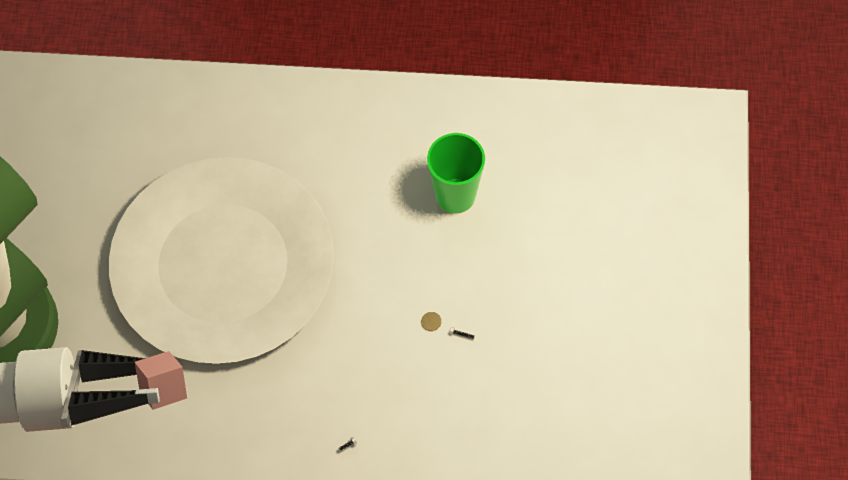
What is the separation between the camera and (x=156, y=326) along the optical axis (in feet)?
6.526

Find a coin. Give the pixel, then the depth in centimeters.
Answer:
(431,321), 200.0 centimeters

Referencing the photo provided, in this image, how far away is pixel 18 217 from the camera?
162.0 centimetres

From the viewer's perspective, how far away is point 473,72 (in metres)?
3.027

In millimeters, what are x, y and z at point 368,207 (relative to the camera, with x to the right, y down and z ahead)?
(-65, -38, 2062)

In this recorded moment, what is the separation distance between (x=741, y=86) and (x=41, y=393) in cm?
174.4

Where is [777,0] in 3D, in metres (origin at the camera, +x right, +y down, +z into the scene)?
(0.619, -0.419, 3.077)

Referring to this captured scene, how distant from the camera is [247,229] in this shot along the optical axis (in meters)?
2.048

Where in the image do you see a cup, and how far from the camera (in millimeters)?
[456, 166], 2048 millimeters

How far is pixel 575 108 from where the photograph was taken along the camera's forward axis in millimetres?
2113

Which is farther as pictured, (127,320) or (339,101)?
(339,101)

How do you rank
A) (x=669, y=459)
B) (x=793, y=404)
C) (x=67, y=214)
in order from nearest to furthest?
(x=669, y=459) → (x=67, y=214) → (x=793, y=404)

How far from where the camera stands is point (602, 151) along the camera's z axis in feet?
6.851

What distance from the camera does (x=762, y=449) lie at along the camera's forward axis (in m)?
2.741

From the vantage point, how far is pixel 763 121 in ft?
9.774

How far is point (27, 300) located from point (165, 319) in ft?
0.546

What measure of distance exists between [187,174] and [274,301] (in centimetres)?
19.0

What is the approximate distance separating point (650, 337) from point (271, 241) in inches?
17.71

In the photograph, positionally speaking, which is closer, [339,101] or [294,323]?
[294,323]
